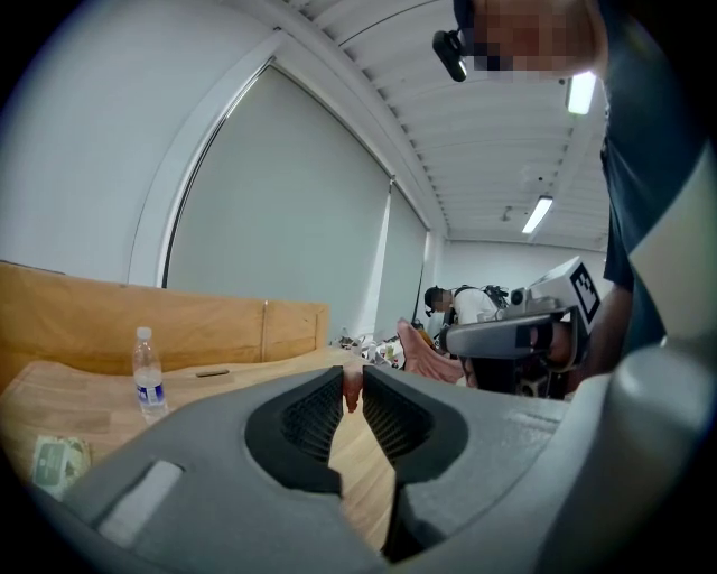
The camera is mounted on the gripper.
The straight-line distance between the point at column 475, row 269 and the pink shrimp near column 352, row 383 is 4.6 m.
The straight-line distance between the point at column 290, row 136 and the point at column 408, row 211 is 2.1 m.
The straight-line distance between the point at column 340, row 306 and the point at column 443, row 173 is 2.5 m.
The straight-line distance between the point at column 351, row 281 and the point at column 328, row 137 is 1.3 m.
Ranking the point at column 351, row 281 and the point at column 475, row 269 by depth, the farther comes out as the point at column 475, row 269.
From the viewpoint, the point at column 408, row 211 is farther than the pink shrimp near column 352, row 383 by approximately 2.5 m.
The point at column 290, row 136 lies at roughly 0.9 m from the camera.
